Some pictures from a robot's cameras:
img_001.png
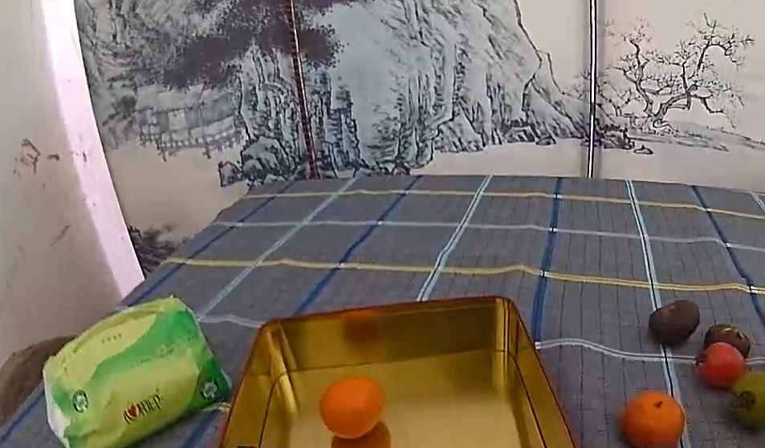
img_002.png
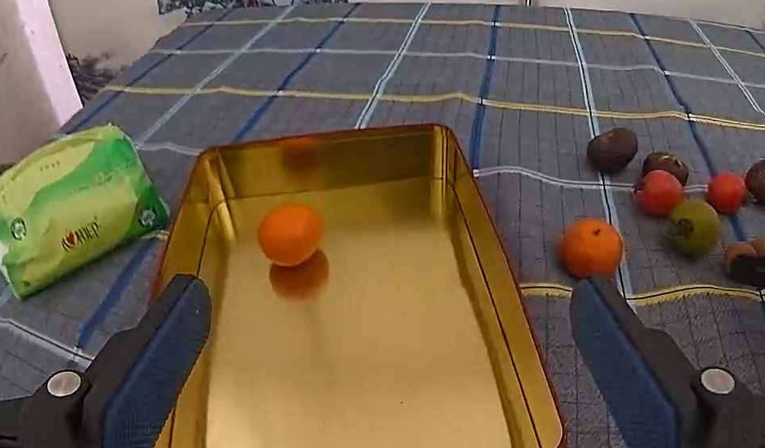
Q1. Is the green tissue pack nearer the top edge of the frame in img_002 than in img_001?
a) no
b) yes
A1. b)

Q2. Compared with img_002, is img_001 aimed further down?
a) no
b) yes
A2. a)

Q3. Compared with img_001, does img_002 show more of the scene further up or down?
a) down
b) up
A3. a)

